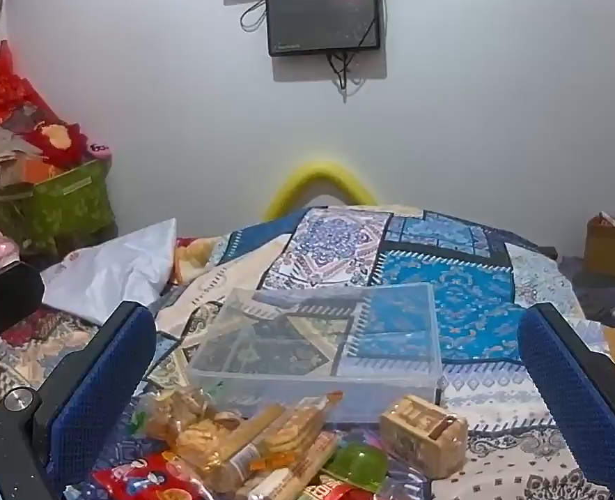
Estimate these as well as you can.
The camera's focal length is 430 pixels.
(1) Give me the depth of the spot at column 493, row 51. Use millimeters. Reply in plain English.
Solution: The spot at column 493, row 51 appears at a camera distance of 1255 mm.
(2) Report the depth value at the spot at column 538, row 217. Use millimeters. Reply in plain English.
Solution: From the lens, the spot at column 538, row 217 is about 1467 mm away.
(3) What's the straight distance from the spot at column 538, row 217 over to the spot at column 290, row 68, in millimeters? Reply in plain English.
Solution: distance from the spot at column 538, row 217 to the spot at column 290, row 68 is roughly 1084 mm
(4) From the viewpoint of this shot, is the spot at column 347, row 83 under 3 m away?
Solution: Yes.
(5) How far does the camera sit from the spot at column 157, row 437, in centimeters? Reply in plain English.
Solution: The spot at column 157, row 437 lies at roughly 37.4 cm from the camera.
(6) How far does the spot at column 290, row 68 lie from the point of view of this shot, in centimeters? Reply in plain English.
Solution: In this image, the depth of the spot at column 290, row 68 is roughly 144.8 cm.
